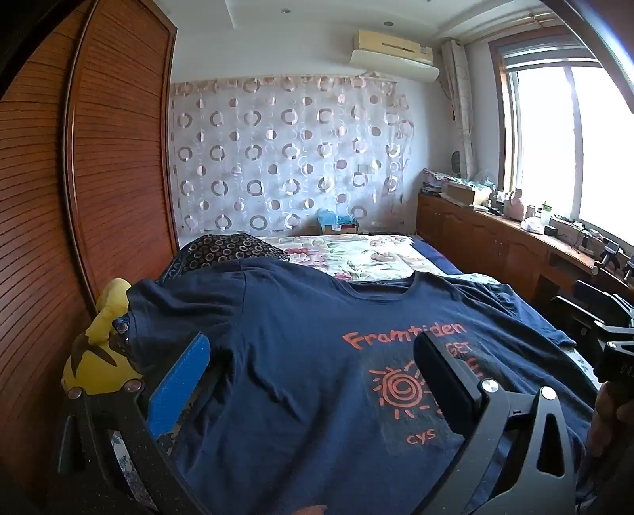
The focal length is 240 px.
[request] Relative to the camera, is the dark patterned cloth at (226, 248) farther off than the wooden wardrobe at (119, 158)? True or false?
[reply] False.
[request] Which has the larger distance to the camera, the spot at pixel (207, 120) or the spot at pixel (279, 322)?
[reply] The spot at pixel (207, 120).
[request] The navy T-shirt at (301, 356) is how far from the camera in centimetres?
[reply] Approximately 27.9 cm.
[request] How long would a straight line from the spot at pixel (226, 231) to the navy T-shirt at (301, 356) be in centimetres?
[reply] Approximately 198.3 cm.
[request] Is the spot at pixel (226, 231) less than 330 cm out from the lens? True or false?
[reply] True.
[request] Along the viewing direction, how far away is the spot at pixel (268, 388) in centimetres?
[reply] Approximately 23.0 cm.
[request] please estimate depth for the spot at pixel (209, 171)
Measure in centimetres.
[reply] Approximately 185.0 cm.
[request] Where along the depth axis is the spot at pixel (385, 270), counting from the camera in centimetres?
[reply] Approximately 107.5 cm.
